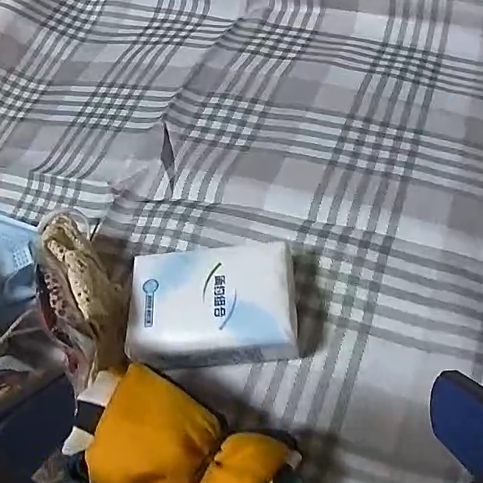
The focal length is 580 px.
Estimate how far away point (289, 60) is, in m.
0.387
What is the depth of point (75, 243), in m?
0.257
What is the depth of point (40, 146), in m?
0.379
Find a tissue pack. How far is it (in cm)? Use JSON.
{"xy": [202, 306], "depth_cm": 24.6}
